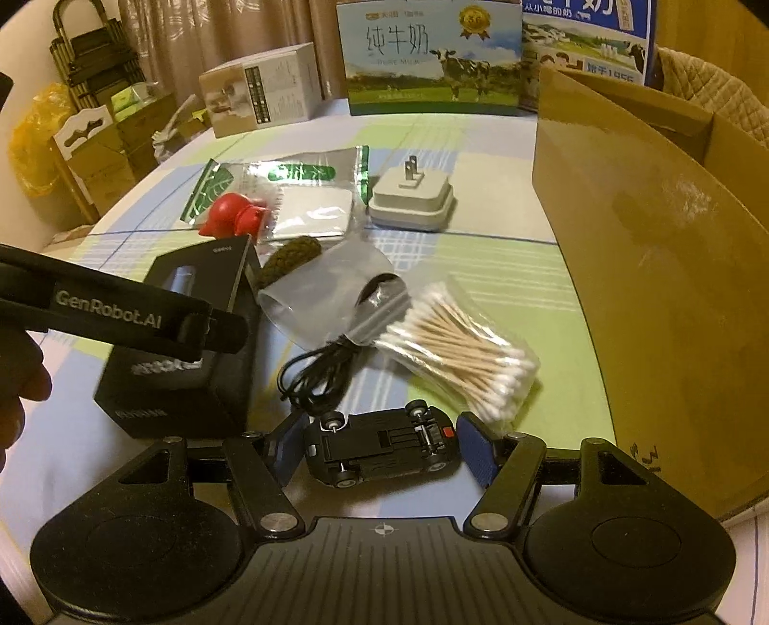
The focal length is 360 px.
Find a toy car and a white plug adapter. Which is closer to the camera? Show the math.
Toy car: pixel (351, 450), depth ≈ 12.7 cm
White plug adapter: pixel (409, 198), depth ≈ 26.7 cm
Compare the depths: 12.7 < 26.7
Closer to the camera: toy car
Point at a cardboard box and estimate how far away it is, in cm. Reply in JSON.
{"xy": [273, 87], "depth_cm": 46.3}
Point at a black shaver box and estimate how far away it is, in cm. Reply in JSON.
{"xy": [153, 395], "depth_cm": 14.2}
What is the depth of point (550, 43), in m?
0.38
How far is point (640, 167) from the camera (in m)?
0.11
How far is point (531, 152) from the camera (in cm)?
37.4
